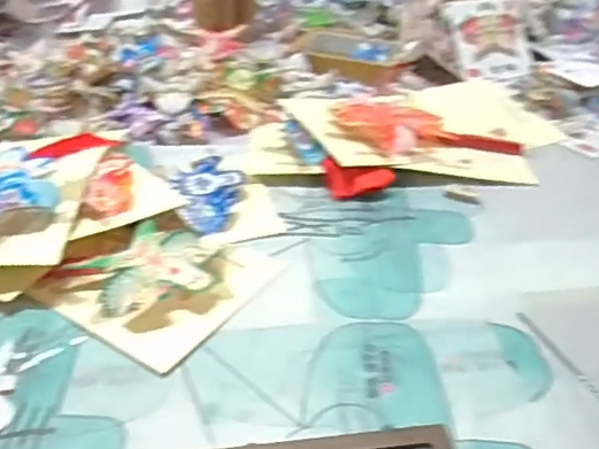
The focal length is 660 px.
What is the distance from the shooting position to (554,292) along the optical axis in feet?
2.050

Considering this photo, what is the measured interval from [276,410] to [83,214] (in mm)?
288

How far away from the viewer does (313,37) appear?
108.6 cm

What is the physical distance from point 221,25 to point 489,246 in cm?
64.1

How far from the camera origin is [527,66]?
3.299ft

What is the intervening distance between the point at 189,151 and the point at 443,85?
1.269 feet

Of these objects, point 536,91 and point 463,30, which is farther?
point 463,30

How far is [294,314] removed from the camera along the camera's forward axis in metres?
0.583

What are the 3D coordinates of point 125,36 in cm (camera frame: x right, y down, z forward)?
(-30.1, -32.6, 111.8)

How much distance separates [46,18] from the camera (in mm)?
1143

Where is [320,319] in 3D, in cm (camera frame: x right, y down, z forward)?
(1.7, 8.3, 57.8)

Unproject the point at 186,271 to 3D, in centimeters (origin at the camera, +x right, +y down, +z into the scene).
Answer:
(-10.4, 4.3, 59.7)

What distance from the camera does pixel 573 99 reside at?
0.930 metres

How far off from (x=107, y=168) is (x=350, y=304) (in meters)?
0.300

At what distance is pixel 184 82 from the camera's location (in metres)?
0.912

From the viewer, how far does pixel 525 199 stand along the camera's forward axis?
0.760 m

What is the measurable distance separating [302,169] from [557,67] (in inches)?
17.83

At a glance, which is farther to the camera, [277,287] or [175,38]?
[175,38]

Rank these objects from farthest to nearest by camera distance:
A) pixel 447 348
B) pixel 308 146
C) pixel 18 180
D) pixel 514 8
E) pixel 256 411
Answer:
1. pixel 514 8
2. pixel 308 146
3. pixel 18 180
4. pixel 447 348
5. pixel 256 411

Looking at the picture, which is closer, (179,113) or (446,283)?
(446,283)

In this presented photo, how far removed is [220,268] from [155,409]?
0.167 m

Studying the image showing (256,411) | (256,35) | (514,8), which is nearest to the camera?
(256,411)

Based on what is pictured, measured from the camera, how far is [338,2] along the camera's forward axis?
1.262 meters
